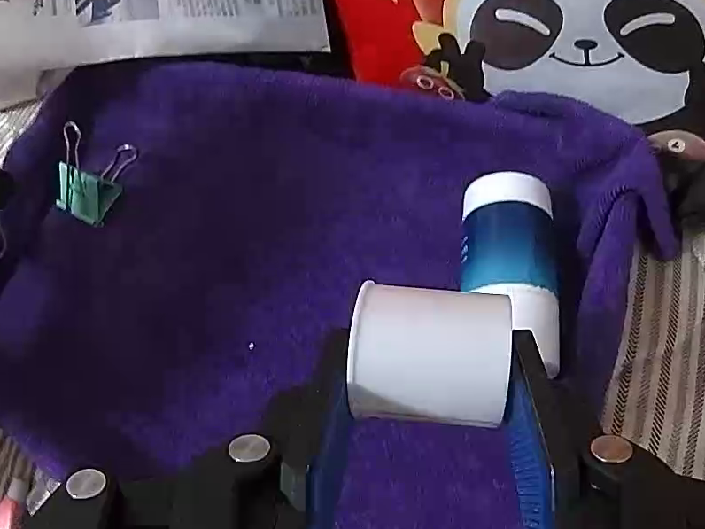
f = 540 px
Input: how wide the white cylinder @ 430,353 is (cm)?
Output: roughly 3.1 cm
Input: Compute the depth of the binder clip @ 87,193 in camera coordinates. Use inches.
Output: roughly 9.9 in
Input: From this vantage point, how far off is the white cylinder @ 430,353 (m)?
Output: roughly 0.099 m
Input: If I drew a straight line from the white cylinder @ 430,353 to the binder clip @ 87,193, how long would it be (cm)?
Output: roughly 24.3 cm
